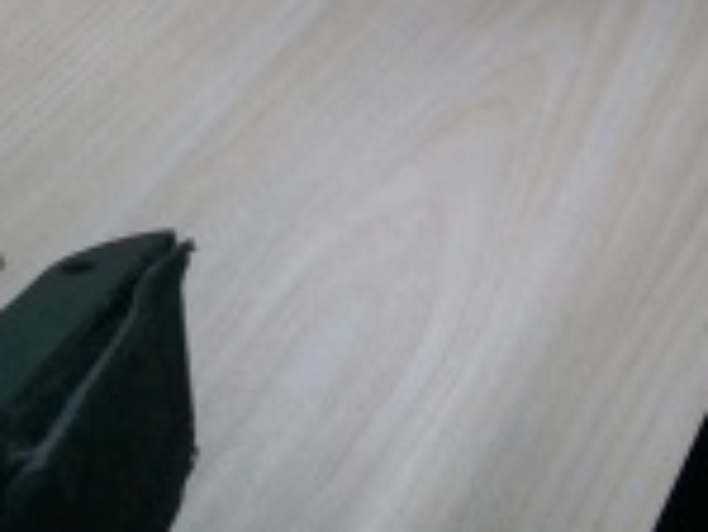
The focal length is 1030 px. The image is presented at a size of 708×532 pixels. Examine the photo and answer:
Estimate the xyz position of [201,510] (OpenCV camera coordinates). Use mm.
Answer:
(-23, 38, 167)

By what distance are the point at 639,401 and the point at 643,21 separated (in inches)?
3.79

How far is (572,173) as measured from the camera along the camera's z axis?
0.203 meters

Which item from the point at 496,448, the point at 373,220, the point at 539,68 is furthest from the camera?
the point at 539,68

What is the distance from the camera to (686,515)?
0.279 meters

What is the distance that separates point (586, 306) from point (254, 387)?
61 millimetres

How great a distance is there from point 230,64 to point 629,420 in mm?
110

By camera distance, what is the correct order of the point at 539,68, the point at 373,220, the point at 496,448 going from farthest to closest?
the point at 539,68 > the point at 373,220 > the point at 496,448

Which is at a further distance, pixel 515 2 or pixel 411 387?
pixel 515 2

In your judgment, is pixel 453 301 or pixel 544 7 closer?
pixel 453 301

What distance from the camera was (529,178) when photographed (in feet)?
0.665

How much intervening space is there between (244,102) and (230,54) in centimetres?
1.4

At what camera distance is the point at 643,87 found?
21.6cm

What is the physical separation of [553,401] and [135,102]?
104mm

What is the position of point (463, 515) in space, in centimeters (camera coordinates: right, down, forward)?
(1.8, 4.0, 16.6)

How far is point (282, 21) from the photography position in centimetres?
22.7

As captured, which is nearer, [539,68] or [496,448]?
[496,448]

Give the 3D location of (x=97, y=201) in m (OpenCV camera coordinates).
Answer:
(-0.047, -0.012, 0.200)

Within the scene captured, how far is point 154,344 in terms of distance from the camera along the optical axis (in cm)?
8.3

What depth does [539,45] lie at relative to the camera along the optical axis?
0.731 ft

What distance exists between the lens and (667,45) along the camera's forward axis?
0.730ft

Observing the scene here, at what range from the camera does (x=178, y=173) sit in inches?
8.01

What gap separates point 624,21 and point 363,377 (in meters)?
0.107
